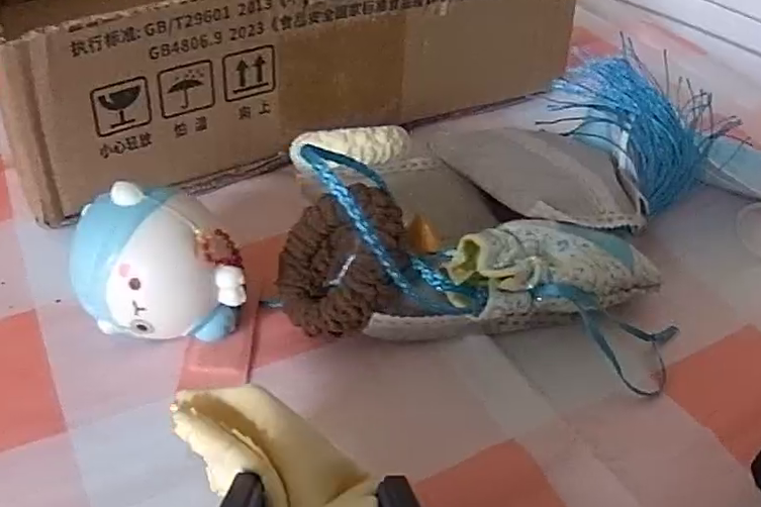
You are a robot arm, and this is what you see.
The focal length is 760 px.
need width of the blue-white plush toy
Report lengths in centimetres.
4.8
Along the viewing direction, how far away is the cardboard box (centimetres)?
23.1
